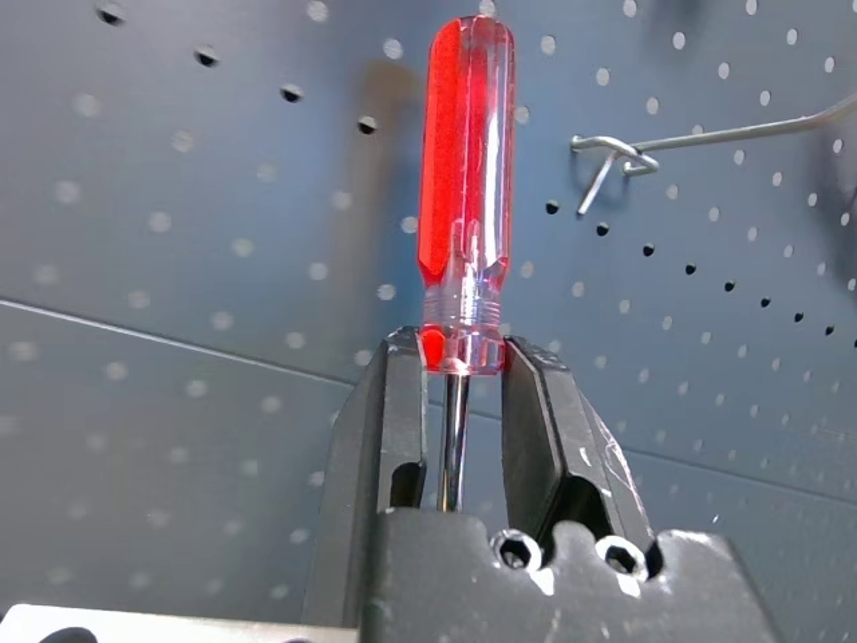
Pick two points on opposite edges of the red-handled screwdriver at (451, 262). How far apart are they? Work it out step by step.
Physical span ≈ 3.0 cm
Edges: (418, 261), (506, 265)
Apparent span = √((506 - 418)² + (265 - 261)²) = 88 px
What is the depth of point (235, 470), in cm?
18.5
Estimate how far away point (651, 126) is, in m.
0.21
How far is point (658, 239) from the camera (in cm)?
22.0
